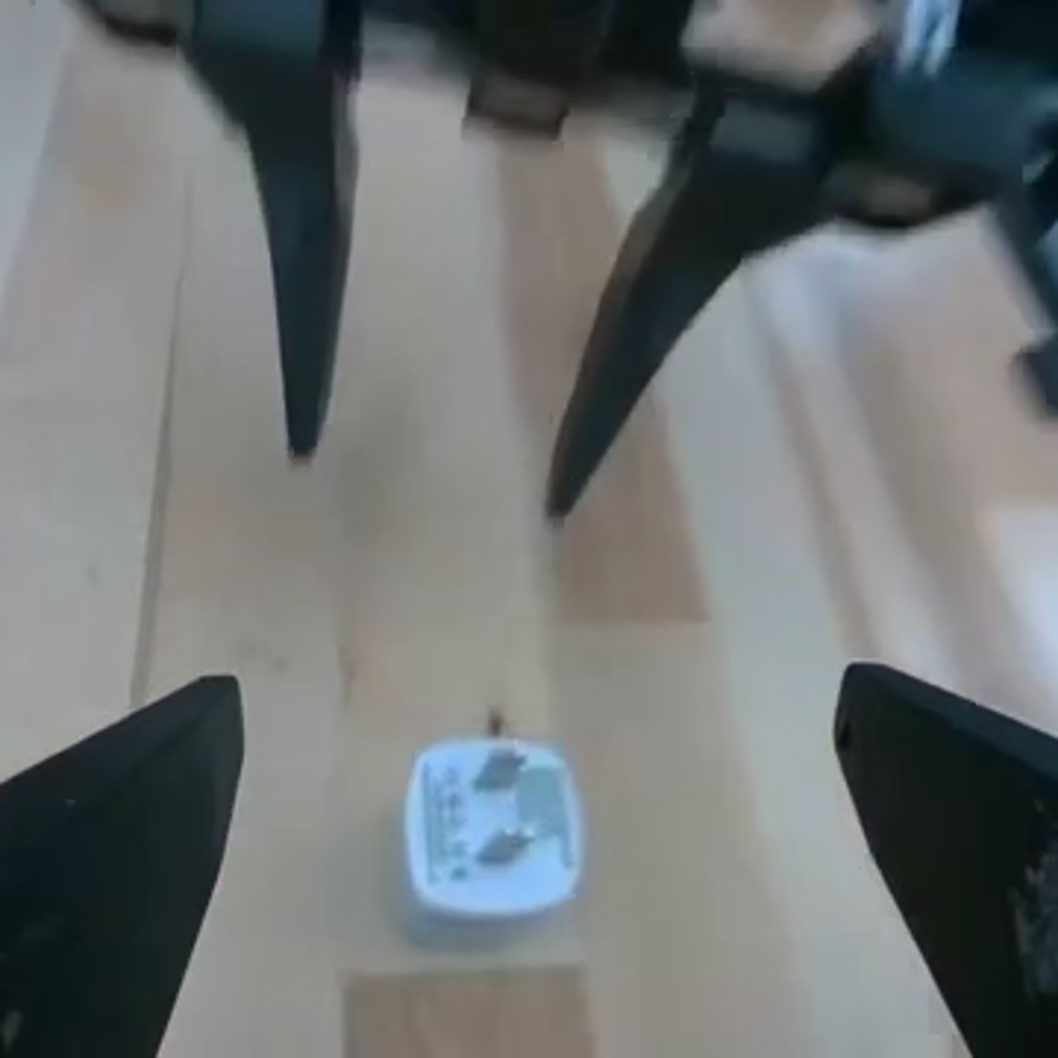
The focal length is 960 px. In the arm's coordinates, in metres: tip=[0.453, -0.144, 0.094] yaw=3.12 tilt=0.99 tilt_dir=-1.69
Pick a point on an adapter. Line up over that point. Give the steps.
Adapter: at (489, 833)
Going straight down, the gripper lands at: (471, 869)
Offset right in the picture ≈ 0.003 m
Offset up in the picture ≈ 0.006 m
Picture right, in the arm's axes = (cos(yaw), sin(yaw)) = (cos(3.12), sin(3.12)) = (-1.000, 0.022)
Picture up, in the arm's axes = (-sin(yaw), cos(yaw)) = (-0.022, -1.000)
Move = offset right × picture right + offset up × picture up = 0.003 × (-1.000, 0.022) + 0.006 × (-0.022, -1.000) = (-0.003, -0.006) m
Goal = tip + move = (0.453, -0.144) + (-0.003, -0.006) = (0.450, -0.150) m
Distance to move = √((-0.003)² + (-0.006)²) = 0.007 m
Lined up already (within 0.02 m)? 0.007 < 0.02, so yes
